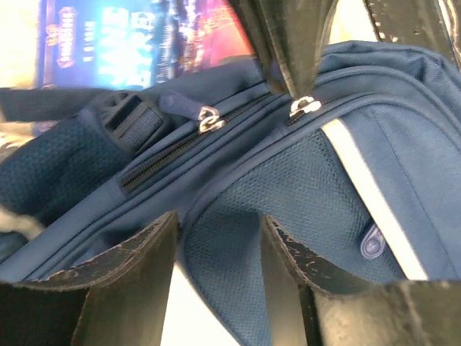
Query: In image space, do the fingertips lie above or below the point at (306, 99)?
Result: Below
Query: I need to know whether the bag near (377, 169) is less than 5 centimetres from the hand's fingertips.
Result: Nope
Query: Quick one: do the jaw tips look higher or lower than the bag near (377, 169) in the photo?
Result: Lower
